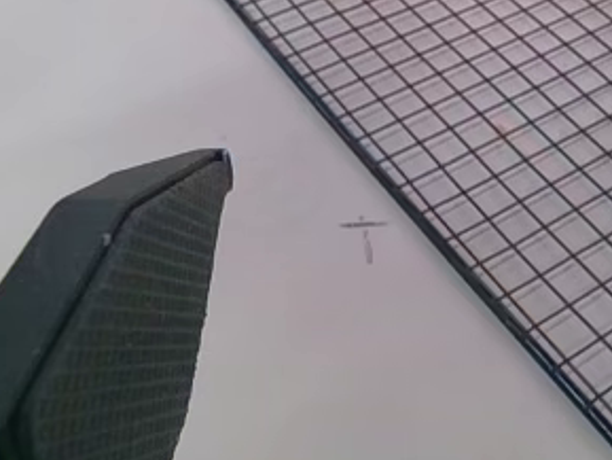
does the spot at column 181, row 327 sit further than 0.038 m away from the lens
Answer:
Yep.
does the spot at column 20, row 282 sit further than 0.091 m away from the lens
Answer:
Nope.
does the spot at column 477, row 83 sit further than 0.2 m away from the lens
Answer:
Yep.
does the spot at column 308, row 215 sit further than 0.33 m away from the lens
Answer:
Nope.
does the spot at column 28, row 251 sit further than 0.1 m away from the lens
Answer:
Nope.
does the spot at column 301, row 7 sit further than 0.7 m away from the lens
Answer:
Nope.
